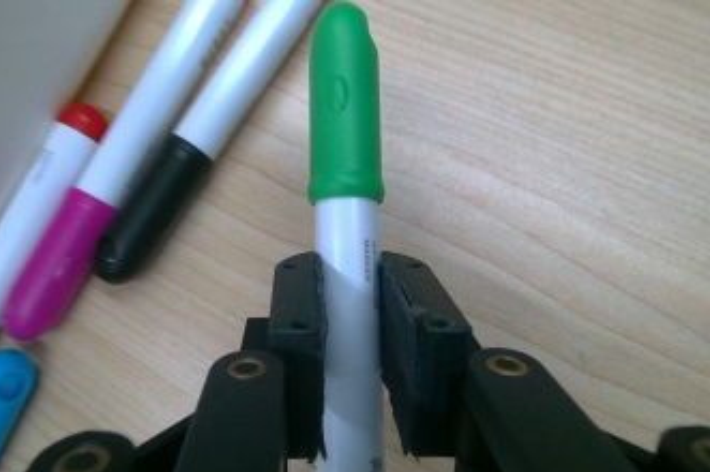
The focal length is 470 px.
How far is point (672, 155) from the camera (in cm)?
13.7
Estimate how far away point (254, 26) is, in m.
0.140
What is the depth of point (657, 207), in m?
0.135
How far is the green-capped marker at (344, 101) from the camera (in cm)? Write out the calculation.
Real span ≈ 1.4 cm
Endpoints: (309, 101), (378, 101)
Span in the image = 378 − 309 = 69 px
Depth = focal length × real span / span in the image = 470 × 1.4 / 69 = 9.5 cm
